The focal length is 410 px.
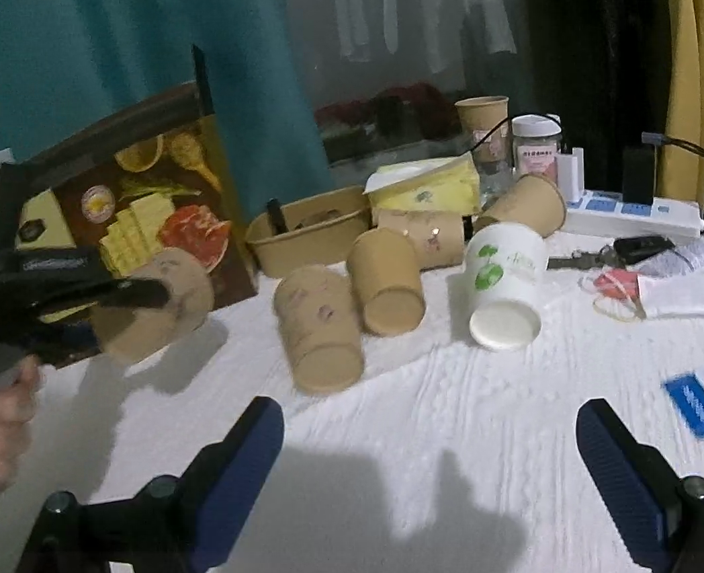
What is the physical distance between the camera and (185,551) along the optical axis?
0.061m

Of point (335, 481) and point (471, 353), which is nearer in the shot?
point (335, 481)

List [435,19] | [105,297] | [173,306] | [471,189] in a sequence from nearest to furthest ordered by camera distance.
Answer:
[105,297] → [173,306] → [471,189] → [435,19]

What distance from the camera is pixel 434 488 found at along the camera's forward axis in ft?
0.720

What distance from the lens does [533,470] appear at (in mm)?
207

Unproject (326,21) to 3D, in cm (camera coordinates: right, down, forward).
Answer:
(-10.5, -75.2, 100.7)

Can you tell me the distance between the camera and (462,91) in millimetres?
1158

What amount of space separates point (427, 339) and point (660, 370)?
0.624 ft

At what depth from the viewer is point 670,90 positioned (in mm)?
571

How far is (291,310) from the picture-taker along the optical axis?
323 millimetres

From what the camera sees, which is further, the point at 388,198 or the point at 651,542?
the point at 388,198

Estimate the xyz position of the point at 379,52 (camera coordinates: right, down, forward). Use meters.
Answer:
(0.056, -0.688, 1.074)

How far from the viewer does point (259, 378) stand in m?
0.357

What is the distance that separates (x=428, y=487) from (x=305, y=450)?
9.3 cm

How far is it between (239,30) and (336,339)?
1.315ft

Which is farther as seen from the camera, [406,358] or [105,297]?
[406,358]

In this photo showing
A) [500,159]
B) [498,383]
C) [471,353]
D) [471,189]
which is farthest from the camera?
[500,159]

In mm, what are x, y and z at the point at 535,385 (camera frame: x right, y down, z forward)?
(126, 70, 262)

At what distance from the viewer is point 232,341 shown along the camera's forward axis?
42.3cm

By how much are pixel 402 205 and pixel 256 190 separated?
225mm

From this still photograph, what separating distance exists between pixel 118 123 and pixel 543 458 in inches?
19.49

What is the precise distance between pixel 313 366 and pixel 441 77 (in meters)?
1.136

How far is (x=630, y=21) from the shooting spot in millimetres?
650
